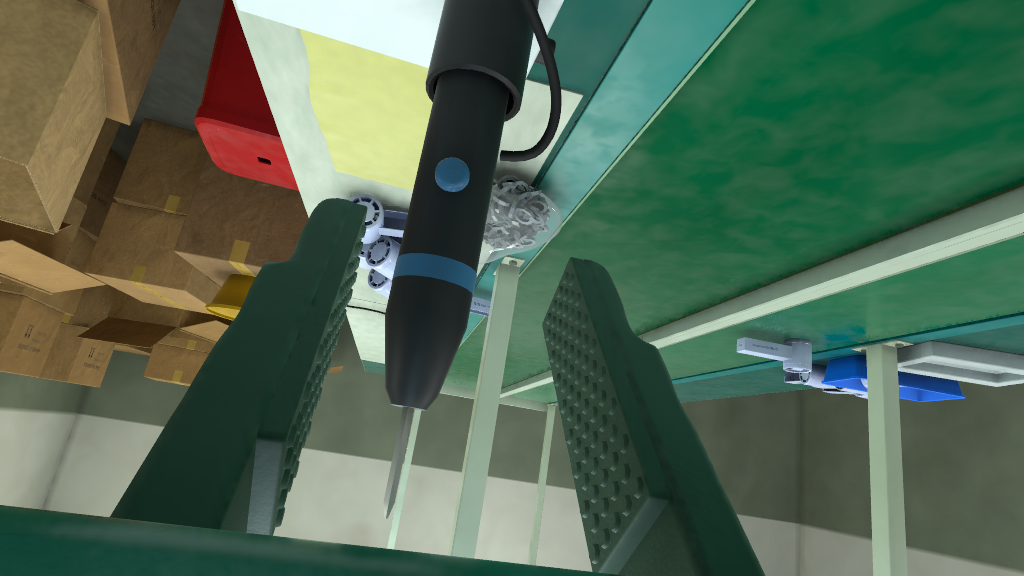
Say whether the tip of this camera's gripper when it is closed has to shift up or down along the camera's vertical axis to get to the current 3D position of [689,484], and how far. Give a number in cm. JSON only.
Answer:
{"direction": "down", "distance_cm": 3.8}

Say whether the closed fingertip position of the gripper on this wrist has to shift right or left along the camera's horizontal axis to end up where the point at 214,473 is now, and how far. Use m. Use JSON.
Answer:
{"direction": "left", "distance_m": 0.019}

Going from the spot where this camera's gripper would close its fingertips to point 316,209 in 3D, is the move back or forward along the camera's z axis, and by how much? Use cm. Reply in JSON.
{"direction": "back", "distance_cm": 2.7}

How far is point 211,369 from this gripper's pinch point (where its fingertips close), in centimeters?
8.0

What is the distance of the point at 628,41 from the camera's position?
1.392 feet

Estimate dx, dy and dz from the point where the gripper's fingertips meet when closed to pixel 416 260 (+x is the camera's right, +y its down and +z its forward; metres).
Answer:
(-0.019, 0.000, 0.042)

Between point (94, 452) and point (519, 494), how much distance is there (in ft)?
9.706

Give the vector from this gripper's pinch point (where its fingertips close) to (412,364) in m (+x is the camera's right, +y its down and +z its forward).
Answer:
(-0.019, 0.035, 0.035)

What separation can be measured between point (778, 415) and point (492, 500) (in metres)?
2.654

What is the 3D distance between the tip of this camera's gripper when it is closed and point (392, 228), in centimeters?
68.8

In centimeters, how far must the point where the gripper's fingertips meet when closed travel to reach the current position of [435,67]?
10.0

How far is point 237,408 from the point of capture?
2.66 inches

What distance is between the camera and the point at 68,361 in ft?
9.011

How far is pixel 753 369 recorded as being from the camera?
1.475 meters

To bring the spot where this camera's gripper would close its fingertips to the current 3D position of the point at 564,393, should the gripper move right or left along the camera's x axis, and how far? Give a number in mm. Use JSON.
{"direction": "right", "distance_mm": 25}

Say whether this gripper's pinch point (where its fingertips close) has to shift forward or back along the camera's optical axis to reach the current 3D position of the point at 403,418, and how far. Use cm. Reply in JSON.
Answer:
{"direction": "forward", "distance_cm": 3.9}

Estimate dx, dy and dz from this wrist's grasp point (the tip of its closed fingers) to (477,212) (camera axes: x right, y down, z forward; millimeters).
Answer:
(1, -17, 53)

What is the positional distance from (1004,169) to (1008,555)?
389.5 cm

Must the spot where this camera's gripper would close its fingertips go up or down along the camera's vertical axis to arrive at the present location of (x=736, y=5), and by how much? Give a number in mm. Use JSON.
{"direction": "up", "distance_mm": 183}

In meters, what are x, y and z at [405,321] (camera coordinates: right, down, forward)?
(-0.035, 0.011, 0.182)
